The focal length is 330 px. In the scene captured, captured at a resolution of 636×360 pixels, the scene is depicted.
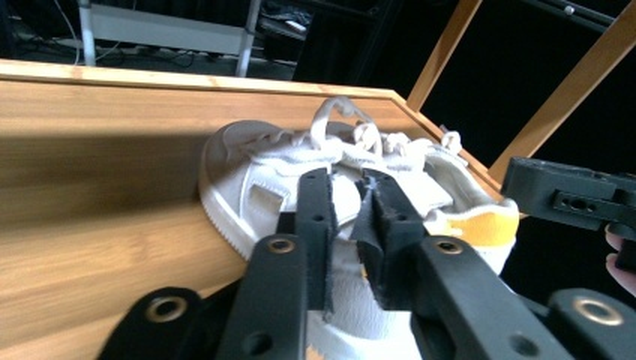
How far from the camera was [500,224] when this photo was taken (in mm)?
126

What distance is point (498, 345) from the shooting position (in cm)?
4.8

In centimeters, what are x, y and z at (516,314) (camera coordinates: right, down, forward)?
(3.3, 2.2, 5.3)

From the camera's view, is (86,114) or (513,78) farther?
(513,78)

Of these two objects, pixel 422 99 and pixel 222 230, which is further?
pixel 422 99

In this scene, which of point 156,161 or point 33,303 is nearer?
point 33,303

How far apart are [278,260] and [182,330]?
0.022 m

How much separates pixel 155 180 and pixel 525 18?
1149mm

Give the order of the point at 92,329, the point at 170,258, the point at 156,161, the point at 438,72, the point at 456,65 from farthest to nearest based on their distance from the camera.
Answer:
the point at 456,65 → the point at 438,72 → the point at 156,161 → the point at 170,258 → the point at 92,329

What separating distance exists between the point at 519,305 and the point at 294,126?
0.255 metres

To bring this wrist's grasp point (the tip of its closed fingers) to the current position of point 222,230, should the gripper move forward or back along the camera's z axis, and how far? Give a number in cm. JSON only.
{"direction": "forward", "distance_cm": 4.8}

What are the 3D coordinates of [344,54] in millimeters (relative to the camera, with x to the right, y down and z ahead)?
(124, -599, 1550)

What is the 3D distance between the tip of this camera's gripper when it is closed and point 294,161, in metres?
0.036

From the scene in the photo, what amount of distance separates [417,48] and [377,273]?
1.461m

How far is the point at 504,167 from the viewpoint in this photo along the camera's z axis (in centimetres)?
32.5

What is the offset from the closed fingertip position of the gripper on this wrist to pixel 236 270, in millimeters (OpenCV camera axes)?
(-51, 38, 51)

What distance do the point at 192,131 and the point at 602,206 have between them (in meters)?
0.241

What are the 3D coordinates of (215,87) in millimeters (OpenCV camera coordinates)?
(-92, -83, 290)

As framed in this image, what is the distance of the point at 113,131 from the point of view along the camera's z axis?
0.209 metres

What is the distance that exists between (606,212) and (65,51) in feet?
7.242

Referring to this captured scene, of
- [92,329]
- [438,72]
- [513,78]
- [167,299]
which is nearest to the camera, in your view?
[167,299]

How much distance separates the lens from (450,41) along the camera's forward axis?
0.354 meters

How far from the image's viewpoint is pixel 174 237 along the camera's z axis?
16.6cm

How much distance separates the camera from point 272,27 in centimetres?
190.1

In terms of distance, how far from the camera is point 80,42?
5.378 feet

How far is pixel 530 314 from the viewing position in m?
0.053

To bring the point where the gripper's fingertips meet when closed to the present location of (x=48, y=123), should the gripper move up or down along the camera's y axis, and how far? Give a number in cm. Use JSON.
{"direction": "up", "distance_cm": 4.2}
